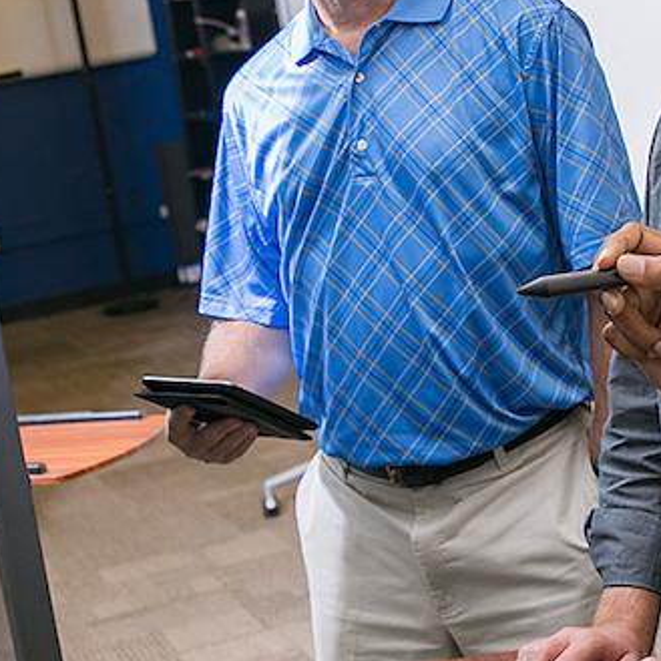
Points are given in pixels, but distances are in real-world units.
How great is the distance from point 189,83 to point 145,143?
0.75 m

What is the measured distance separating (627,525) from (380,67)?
0.73 metres

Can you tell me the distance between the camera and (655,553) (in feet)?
5.11

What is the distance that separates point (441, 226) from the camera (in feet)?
6.44

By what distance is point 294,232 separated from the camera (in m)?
2.04

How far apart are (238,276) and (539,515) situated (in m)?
0.54

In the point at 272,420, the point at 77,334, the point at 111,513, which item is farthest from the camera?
the point at 77,334

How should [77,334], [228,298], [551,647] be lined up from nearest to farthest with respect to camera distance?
[551,647] < [228,298] < [77,334]

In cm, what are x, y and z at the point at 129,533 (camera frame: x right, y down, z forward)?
(-65, 66, 524)

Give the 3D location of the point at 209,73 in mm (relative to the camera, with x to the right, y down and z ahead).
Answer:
(-699, -1503, 9359)

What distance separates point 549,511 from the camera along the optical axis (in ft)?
6.46

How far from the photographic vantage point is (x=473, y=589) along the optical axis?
200 cm

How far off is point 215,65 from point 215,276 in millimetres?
7381

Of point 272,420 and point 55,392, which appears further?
point 55,392

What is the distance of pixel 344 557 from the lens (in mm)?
2050

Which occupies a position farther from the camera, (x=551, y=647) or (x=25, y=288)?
(x=25, y=288)

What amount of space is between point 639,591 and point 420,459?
0.48 metres

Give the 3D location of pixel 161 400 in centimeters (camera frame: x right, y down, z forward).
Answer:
(-19, 8, 184)

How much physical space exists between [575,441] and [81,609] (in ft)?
9.07

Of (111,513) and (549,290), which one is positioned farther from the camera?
(111,513)

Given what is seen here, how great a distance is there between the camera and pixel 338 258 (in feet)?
6.56

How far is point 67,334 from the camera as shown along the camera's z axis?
30.6 ft

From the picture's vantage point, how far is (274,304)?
7.14 feet
